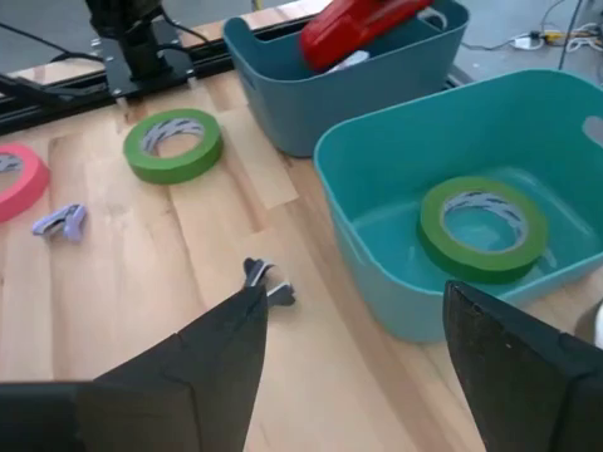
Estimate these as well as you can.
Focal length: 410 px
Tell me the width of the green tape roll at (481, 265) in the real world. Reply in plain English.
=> A grasp on the green tape roll at (481, 265) requires a jaw opening of about 117 mm.
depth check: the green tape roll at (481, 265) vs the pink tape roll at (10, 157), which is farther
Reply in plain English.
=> Between the pink tape roll at (10, 157) and the green tape roll at (481, 265), the one that lies farther from the camera is the pink tape roll.
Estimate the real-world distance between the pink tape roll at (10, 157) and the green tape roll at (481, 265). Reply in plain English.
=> Going straight from the pink tape roll at (10, 157) to the green tape roll at (481, 265) covers 574 mm.
